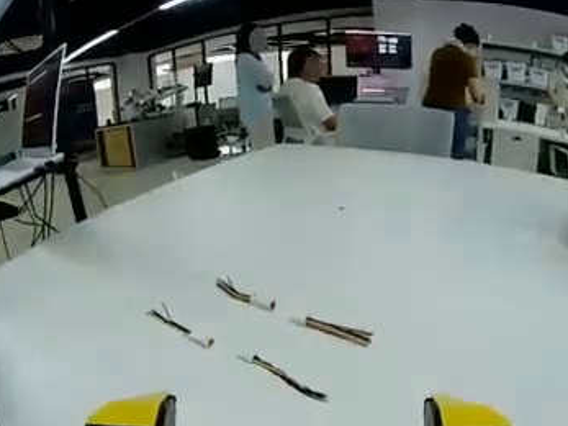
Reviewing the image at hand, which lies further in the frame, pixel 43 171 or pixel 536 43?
pixel 536 43

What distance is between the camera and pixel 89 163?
5210 millimetres

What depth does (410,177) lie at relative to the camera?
2.667 feet

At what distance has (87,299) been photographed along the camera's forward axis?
0.383 metres

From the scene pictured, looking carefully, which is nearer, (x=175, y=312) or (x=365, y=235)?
(x=175, y=312)

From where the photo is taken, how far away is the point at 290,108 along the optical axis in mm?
2468

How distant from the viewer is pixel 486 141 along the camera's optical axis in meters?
2.454

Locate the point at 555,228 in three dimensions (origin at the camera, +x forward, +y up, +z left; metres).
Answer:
(0.494, -0.014, -0.500)

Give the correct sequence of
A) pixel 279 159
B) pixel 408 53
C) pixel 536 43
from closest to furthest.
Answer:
pixel 279 159
pixel 408 53
pixel 536 43

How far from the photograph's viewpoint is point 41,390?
0.234 m

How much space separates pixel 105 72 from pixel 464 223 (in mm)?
6635

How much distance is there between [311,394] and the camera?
242 millimetres

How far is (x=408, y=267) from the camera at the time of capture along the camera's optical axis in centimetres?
41.1

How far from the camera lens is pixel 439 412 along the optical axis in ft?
0.275

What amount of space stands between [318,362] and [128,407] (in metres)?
0.216

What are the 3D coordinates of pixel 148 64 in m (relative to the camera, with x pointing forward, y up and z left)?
(5.974, 2.955, 2.642)

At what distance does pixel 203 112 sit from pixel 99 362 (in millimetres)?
5537

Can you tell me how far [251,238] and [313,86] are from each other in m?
2.110

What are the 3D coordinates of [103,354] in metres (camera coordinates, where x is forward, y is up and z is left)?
(0.288, -0.135, 0.180)

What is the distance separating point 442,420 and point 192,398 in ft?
0.721

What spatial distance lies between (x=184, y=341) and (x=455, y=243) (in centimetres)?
39.5

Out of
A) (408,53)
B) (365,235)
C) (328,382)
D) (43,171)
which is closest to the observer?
(328,382)

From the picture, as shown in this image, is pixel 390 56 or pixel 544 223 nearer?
pixel 544 223
